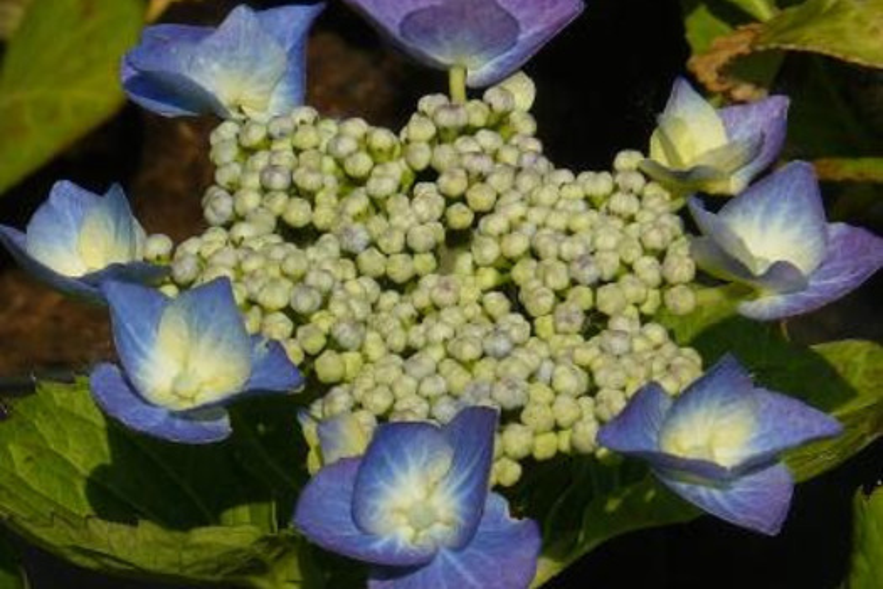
**I want to know how far the cluster of flower buds seen at 448,268 is from the four-petaled blue floret seen at 720,443. Give it in millimetres. Reply in plain English.**
The distance separating the cluster of flower buds seen at 448,268 and the four-petaled blue floret seen at 720,443 is roughly 56 mm.

**Length of the cluster of flower buds seen at 448,268 (longest side)? Give it in millimetres. Reply in plain English.**
The length of the cluster of flower buds seen at 448,268 is about 73 mm.

